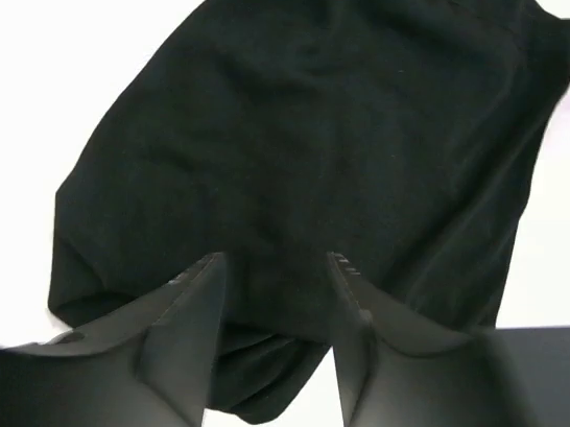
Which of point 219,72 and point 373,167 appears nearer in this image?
point 219,72

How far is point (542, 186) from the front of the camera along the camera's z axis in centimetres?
25.9

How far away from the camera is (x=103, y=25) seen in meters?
0.17

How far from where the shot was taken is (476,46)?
232 millimetres

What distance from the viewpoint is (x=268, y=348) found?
19.1 cm

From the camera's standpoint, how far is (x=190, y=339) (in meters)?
0.10

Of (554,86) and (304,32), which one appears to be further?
(554,86)

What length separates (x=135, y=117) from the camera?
156mm

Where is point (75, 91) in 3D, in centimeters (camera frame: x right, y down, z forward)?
(-8.5, -5.0, 16.5)

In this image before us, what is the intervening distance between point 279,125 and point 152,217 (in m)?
0.07

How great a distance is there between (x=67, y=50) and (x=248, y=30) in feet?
0.25

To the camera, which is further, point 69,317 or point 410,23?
point 410,23

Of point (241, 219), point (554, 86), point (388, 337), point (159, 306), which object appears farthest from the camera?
point (554, 86)

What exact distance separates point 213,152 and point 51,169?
0.07m

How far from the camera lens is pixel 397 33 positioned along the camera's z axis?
0.21 metres

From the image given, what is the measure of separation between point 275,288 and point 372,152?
0.280ft

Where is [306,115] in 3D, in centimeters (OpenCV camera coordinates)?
(1.0, -4.6, 19.2)

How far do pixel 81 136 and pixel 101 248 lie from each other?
48mm

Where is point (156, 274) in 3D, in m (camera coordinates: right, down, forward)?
(-0.054, 0.025, 0.169)

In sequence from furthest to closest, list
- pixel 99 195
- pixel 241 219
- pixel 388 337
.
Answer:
pixel 241 219, pixel 99 195, pixel 388 337

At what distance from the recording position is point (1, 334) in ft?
0.52

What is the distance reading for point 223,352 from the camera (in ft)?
0.61

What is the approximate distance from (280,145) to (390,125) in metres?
0.07
